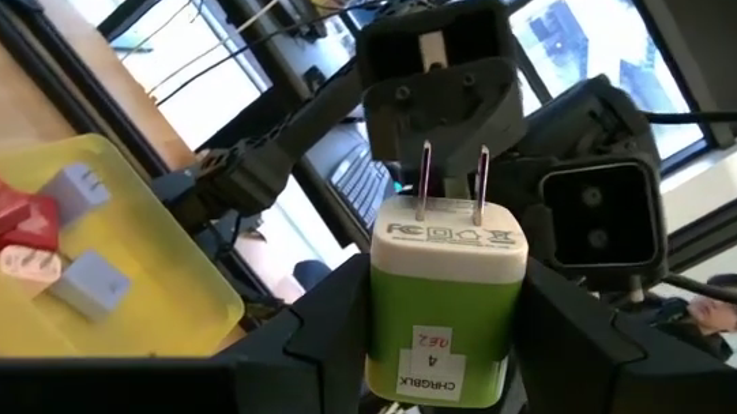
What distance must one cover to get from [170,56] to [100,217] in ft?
7.558

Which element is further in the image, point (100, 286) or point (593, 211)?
point (100, 286)

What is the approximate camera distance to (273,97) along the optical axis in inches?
36.85

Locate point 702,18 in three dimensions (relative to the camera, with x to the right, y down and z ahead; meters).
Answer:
(2.186, -1.236, 2.702)

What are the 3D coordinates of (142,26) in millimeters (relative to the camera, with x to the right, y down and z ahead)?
(-1163, -932, 2309)

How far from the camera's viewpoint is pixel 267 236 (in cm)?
77.7

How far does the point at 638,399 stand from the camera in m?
0.052

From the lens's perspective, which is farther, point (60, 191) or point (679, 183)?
point (679, 183)

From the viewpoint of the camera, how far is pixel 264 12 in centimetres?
94.0

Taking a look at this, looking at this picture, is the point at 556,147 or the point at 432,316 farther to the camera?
the point at 556,147

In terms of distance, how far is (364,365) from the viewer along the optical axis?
0.299 ft

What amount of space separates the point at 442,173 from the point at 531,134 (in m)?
0.152

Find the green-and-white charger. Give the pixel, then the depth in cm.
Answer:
(447, 304), 8.9 cm

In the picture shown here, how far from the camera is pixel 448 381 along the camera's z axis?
0.313ft

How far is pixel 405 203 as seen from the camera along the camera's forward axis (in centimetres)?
10.4

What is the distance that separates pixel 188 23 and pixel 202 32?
0.083 meters

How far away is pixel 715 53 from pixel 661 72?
0.326m

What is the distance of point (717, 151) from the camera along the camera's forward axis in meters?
2.891
